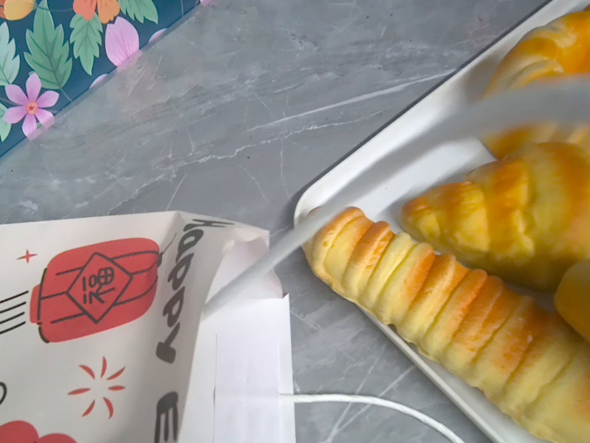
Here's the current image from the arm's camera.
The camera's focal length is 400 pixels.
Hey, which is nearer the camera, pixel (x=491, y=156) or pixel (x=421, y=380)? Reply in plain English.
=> The nearer one is pixel (x=421, y=380).
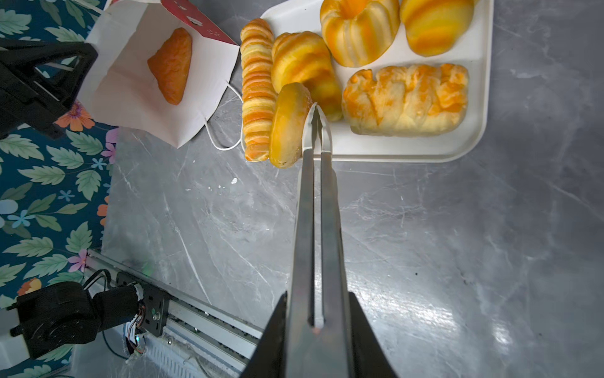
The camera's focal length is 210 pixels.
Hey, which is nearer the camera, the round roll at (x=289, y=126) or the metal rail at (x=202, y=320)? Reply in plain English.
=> The nearer one is the round roll.
